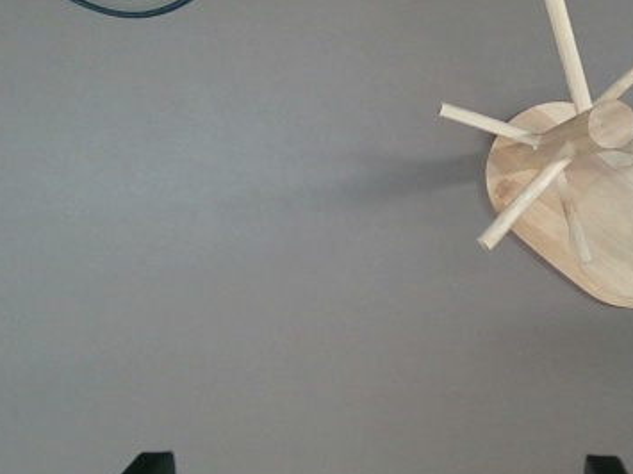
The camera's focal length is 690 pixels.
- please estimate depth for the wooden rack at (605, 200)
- Roughly 587 mm.
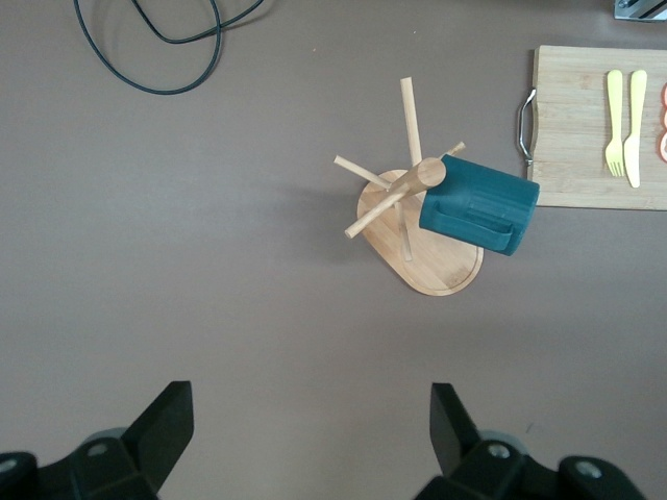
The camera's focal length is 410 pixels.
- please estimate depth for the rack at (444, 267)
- Roughly 623 mm.
